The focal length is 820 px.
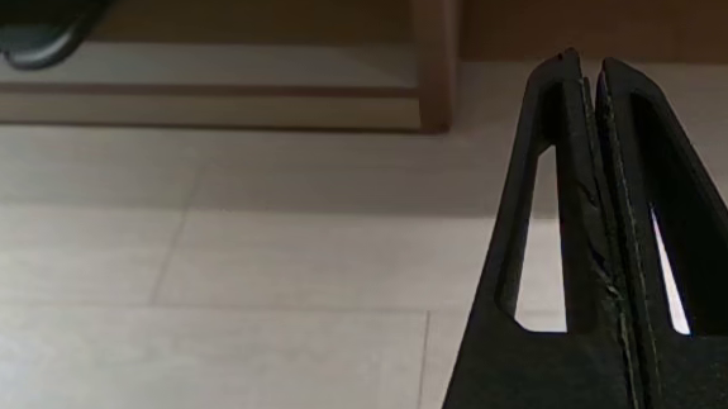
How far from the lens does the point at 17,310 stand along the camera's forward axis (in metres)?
0.938

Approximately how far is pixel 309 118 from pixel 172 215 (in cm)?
19.1

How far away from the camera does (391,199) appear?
3.157 feet

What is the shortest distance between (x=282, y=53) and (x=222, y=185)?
17.6cm

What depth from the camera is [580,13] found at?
112.2 centimetres

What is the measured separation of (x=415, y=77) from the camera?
38.33 inches

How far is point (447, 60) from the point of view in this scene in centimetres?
92.7

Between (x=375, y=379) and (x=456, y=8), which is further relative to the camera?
(x=456, y=8)

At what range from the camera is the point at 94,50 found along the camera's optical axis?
107.9 cm

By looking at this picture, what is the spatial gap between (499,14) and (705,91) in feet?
1.037

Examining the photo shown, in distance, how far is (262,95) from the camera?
3.313 feet

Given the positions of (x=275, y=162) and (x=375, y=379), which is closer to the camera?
(x=375, y=379)

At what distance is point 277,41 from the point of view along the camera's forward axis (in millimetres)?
1050

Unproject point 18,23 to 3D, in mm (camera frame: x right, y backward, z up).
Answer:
(-413, -1073, 225)

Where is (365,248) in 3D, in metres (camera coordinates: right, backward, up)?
(0.005, -0.927, -0.046)

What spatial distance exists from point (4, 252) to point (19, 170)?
12.1cm

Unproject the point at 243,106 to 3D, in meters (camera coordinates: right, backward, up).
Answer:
(-0.141, -1.028, 0.121)

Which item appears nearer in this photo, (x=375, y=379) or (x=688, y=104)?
(x=375, y=379)

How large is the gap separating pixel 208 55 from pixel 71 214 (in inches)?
9.39

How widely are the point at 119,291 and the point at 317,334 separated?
22.0cm

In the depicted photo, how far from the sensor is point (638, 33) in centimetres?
108.4
